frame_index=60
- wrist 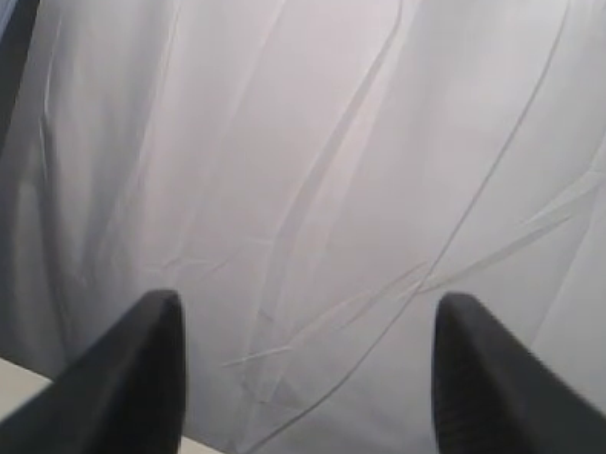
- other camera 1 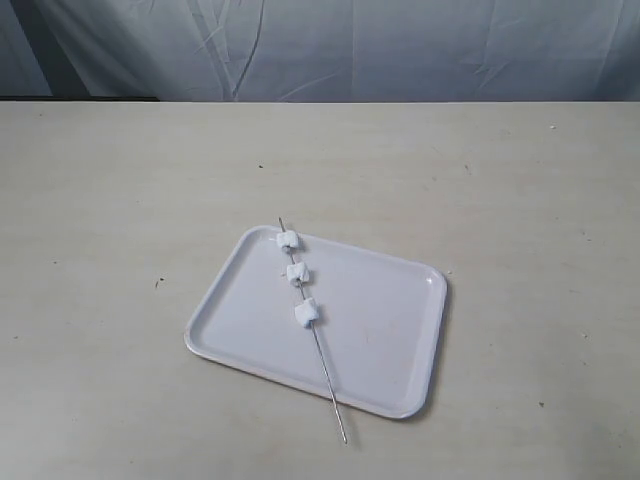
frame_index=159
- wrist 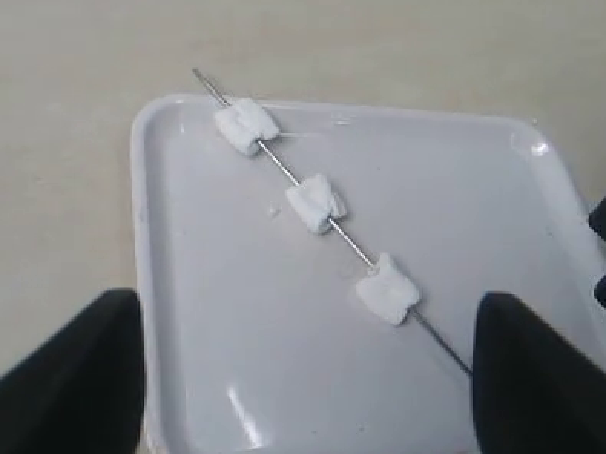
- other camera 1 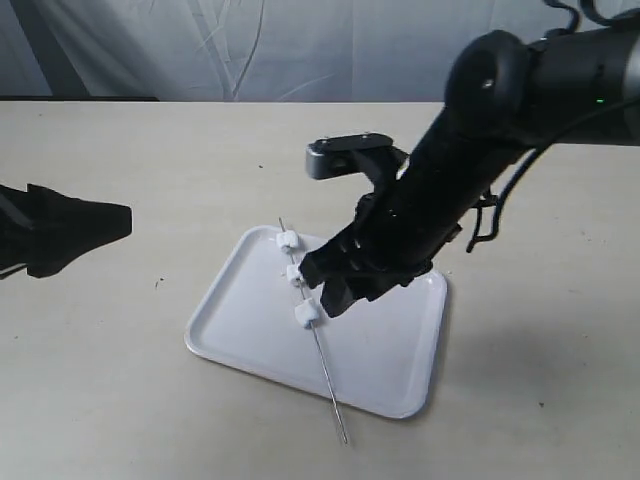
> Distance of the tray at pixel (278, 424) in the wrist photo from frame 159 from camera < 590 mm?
yes
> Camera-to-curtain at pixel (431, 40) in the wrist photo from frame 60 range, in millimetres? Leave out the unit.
799
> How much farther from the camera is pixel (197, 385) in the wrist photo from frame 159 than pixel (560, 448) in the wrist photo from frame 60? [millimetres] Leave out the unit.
249
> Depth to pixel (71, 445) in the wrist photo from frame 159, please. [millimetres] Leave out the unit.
90
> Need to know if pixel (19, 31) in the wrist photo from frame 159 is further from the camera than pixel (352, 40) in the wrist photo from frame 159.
no
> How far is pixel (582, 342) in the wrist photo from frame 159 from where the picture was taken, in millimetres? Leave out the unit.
406
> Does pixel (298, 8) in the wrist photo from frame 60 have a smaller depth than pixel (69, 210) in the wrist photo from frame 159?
no
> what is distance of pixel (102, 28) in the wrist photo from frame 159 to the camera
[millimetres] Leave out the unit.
408
